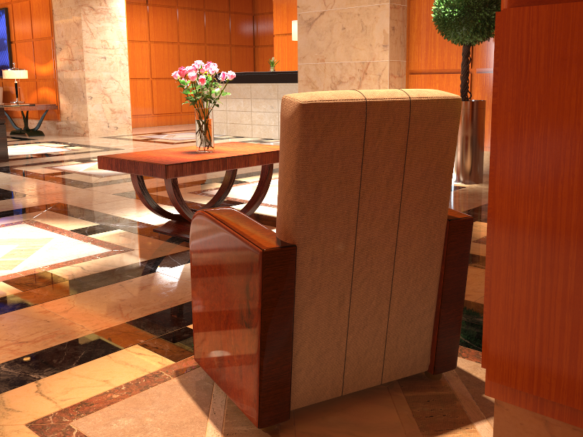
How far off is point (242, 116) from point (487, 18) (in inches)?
246

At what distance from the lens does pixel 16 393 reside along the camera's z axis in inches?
82.6

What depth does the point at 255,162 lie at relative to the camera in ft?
13.4

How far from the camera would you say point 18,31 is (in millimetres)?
13082

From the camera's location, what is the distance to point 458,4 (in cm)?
559

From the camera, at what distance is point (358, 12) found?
22.8ft

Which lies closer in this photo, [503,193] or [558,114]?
[558,114]

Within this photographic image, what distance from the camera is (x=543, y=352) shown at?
4.09 feet

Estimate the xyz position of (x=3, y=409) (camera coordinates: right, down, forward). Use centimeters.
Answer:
(-89, 59, 200)

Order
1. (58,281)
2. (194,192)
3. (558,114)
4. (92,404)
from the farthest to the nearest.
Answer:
(194,192) → (58,281) → (92,404) → (558,114)

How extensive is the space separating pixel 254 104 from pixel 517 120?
33.1 feet

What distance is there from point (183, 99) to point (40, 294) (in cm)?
1219

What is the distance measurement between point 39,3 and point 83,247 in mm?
10144

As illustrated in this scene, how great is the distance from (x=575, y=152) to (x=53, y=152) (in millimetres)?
9142

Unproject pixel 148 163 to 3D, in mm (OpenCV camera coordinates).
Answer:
(-827, -319, 3676)

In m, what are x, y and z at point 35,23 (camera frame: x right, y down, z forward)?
(-5.10, -3.88, 12.53)

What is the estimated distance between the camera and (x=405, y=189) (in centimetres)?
180

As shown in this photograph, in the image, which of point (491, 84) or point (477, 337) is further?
point (491, 84)

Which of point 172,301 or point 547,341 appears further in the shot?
point 172,301

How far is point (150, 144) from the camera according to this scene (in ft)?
33.8

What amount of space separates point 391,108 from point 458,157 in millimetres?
4483

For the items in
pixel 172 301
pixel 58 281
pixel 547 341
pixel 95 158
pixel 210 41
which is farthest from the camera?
pixel 210 41

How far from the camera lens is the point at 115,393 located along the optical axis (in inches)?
82.1
